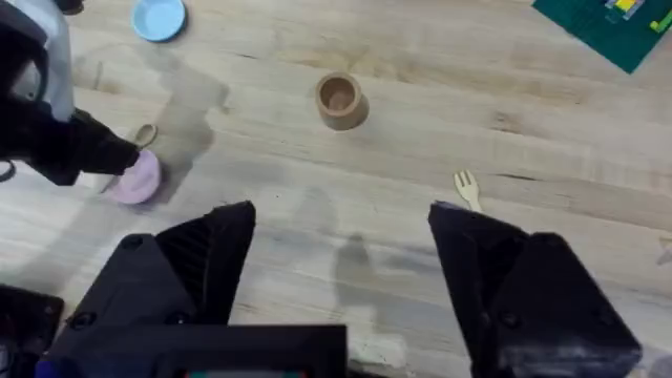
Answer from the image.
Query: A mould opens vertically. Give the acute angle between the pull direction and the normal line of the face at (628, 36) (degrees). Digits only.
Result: 3
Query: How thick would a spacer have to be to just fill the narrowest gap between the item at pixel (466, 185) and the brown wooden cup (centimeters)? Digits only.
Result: 13.7
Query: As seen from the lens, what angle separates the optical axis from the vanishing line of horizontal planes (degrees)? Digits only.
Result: 81
